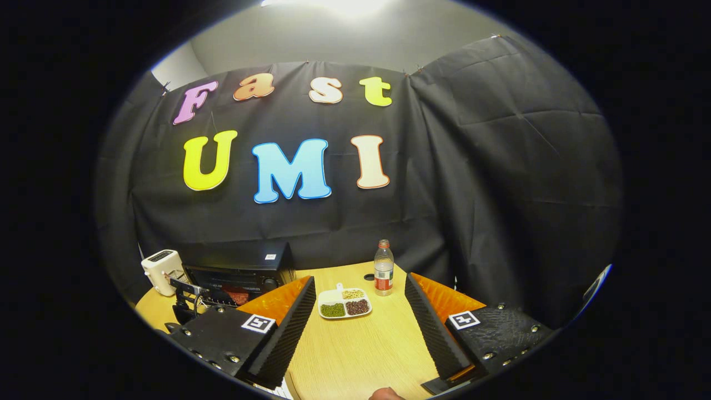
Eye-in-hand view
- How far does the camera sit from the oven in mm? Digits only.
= 327
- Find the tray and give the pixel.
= (344, 303)
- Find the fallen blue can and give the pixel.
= Not in the image
